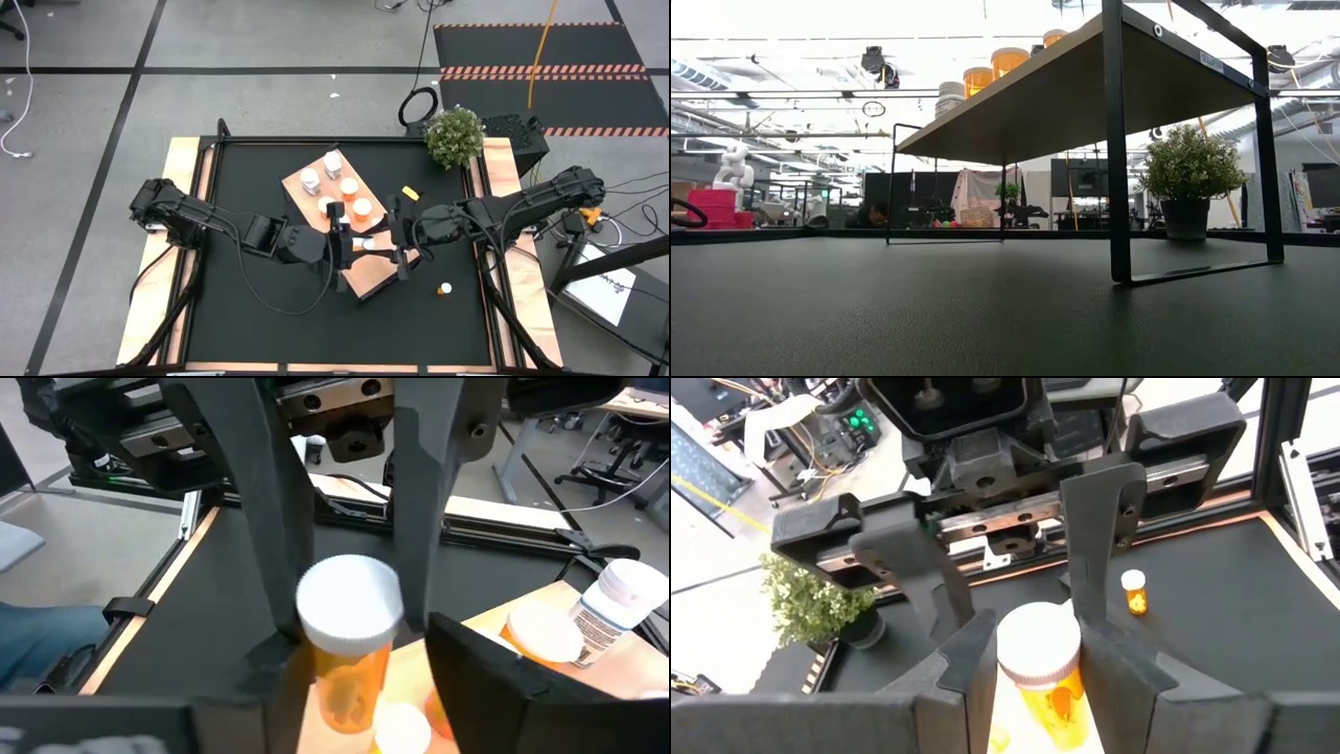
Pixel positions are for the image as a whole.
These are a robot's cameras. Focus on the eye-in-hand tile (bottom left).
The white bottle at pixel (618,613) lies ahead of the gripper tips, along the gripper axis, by 0.121 meters.
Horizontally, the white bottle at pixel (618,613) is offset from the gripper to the right.
